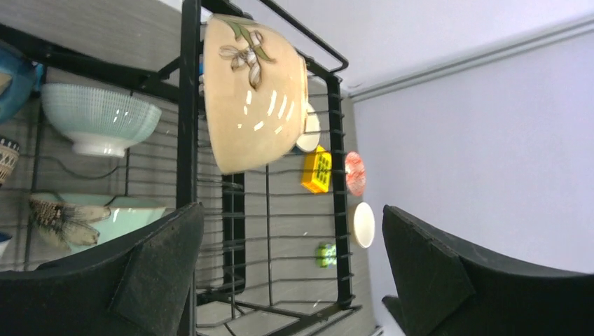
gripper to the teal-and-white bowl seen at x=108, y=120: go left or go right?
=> Left.
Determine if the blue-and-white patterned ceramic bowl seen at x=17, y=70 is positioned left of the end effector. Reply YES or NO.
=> YES.
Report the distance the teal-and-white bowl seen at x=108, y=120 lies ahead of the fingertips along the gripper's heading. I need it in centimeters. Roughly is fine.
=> 14 cm.
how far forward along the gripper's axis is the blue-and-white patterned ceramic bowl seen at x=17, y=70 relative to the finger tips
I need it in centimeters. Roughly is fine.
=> 14 cm.
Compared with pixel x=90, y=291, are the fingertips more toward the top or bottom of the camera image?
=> Top.
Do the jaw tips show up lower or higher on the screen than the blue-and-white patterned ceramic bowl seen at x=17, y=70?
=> Lower.
